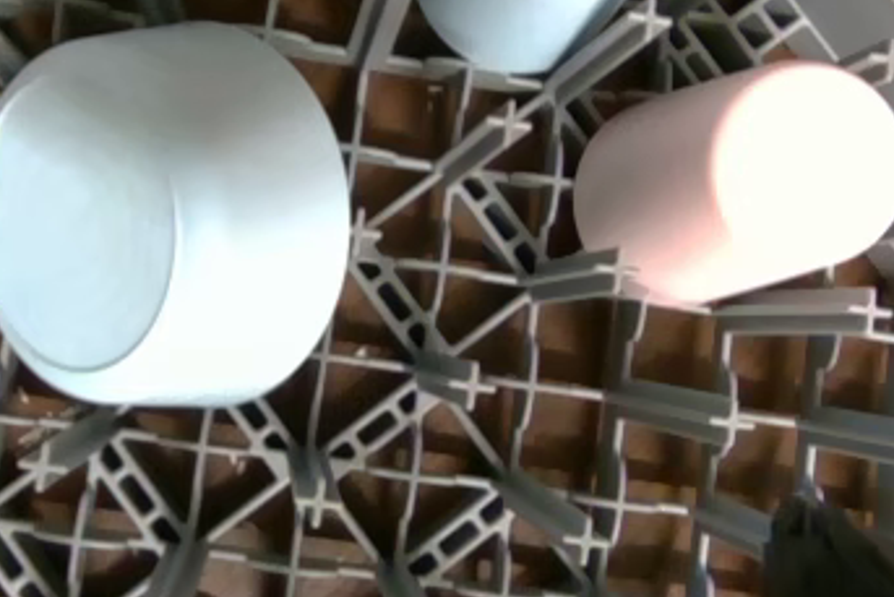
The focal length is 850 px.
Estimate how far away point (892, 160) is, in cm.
22.1
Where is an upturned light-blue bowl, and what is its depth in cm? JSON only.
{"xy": [168, 202], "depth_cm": 20.5}
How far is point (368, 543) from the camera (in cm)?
30.5
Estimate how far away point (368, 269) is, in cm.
31.5
